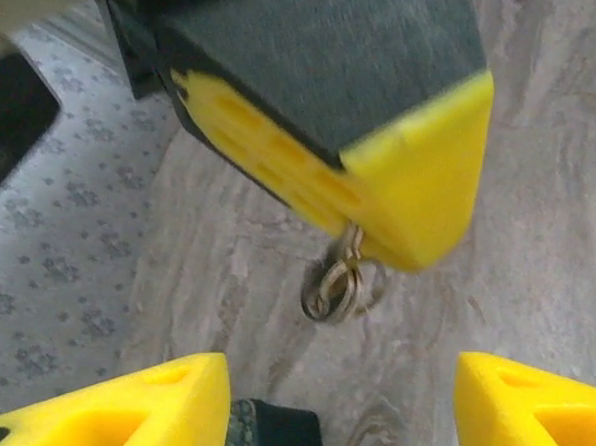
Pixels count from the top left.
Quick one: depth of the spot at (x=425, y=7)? 7.7 cm.
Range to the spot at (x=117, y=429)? 7.7 cm.
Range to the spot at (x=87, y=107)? 79.9 cm.
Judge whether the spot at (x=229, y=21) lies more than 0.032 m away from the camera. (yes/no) Yes.
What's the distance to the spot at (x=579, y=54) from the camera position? 37.2 cm.
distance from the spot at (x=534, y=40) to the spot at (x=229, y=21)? 40.9 cm.
